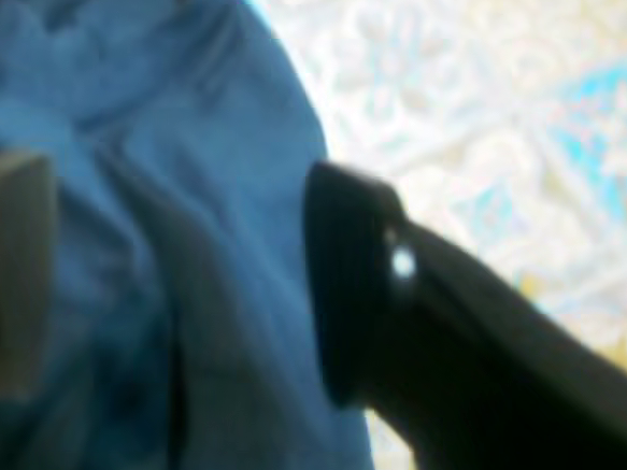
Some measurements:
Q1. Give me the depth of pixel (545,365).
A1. 0.070 metres

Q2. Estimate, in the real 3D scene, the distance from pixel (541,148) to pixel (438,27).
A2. 0.080 metres

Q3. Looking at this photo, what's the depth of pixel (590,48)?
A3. 0.331 metres

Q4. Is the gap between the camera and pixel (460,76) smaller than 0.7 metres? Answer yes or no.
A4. yes

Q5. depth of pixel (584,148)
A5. 0.311 metres

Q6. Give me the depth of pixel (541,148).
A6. 0.308 metres

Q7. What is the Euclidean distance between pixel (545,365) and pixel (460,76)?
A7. 0.266 metres

